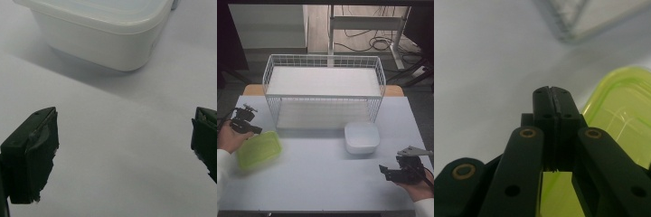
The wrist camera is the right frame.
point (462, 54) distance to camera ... 14.6cm
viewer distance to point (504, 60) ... 15.0cm
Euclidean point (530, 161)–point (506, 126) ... 8.4cm
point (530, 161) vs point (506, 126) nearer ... point (530, 161)
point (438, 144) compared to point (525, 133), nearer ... point (525, 133)
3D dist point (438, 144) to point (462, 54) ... 6.8cm
